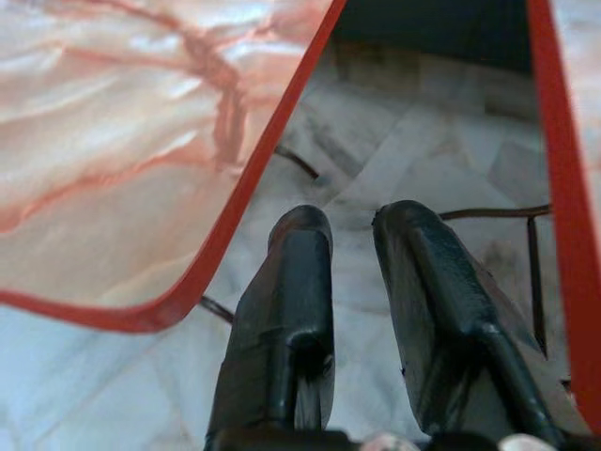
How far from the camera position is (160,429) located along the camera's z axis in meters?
0.762

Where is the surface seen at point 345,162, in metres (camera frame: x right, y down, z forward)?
(0.116, -0.153, 0.984)

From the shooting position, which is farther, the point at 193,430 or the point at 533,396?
the point at 193,430

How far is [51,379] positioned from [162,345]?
24.3 centimetres

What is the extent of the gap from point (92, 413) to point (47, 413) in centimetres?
9.2

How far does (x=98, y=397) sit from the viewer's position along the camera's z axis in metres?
0.794

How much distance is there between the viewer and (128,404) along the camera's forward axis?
0.787 meters

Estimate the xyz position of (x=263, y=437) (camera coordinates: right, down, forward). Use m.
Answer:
(-0.008, 0.049, 0.085)

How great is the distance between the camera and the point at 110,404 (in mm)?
787

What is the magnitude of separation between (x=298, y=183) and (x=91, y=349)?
604mm

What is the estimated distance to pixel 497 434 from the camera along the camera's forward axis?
0.093 metres

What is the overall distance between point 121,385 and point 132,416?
6.9 cm

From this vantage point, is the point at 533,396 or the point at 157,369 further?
the point at 157,369

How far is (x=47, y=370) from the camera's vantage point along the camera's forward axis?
81.7cm

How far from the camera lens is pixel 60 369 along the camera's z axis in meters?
0.818

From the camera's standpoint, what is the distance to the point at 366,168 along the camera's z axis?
38.20 inches

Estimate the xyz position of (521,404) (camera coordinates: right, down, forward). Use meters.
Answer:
(0.051, 0.042, 0.086)

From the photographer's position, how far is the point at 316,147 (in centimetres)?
101.2

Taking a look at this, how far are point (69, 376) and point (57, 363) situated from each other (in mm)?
43

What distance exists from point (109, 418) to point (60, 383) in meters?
0.137
